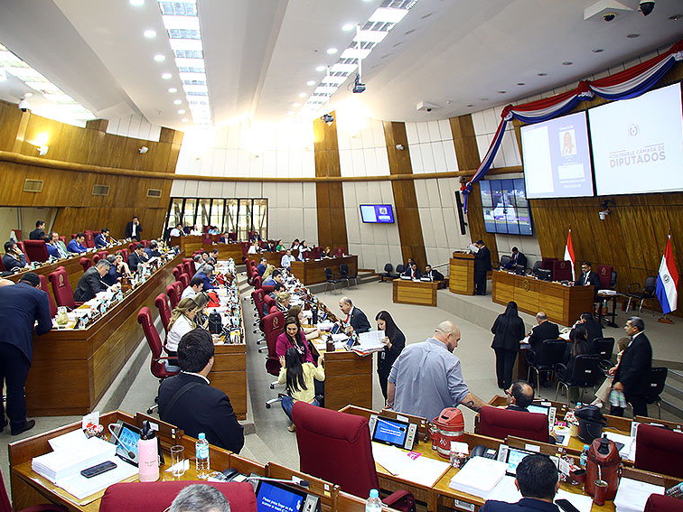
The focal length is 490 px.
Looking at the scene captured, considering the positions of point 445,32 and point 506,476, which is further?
point 445,32

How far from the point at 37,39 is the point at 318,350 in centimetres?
700

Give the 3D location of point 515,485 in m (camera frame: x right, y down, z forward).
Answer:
(0.94, 1.25, 2.72)

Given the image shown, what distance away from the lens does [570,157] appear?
1175cm

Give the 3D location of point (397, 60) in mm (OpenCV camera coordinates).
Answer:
(1341, -4678, 11844)

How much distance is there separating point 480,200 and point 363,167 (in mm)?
5339

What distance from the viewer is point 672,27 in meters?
8.91

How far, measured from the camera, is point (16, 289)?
412 cm

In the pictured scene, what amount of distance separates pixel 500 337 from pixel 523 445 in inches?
177

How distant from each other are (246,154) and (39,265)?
12326 mm

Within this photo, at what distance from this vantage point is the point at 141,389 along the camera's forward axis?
225 inches

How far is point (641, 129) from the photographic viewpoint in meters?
9.89

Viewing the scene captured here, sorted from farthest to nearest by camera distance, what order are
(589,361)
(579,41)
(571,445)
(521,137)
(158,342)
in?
(521,137), (579,41), (589,361), (158,342), (571,445)

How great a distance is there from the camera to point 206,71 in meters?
10.7

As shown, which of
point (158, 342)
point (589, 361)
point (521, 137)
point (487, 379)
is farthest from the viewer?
point (521, 137)

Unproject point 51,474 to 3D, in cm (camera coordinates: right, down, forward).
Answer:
(-153, 115, 255)

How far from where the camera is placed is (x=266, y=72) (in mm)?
11773

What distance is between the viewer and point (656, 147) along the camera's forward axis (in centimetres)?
963

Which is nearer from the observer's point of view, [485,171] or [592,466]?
[592,466]

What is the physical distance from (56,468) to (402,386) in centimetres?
235

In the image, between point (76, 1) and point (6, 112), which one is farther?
point (6, 112)

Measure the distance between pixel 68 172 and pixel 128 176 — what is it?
2.92 meters

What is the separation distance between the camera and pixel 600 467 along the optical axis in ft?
8.83
